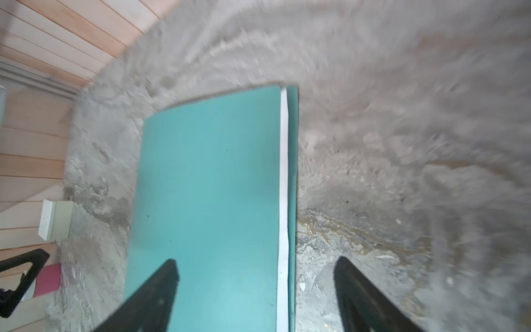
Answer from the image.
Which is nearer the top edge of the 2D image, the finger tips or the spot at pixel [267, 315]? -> the finger tips
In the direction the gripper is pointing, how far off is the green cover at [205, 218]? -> 10.4 centimeters
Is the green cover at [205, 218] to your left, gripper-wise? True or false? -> true
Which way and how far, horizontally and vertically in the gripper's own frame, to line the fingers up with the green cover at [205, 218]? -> 5.3 centimeters to the left; 6.3 centimeters down
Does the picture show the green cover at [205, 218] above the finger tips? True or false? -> true
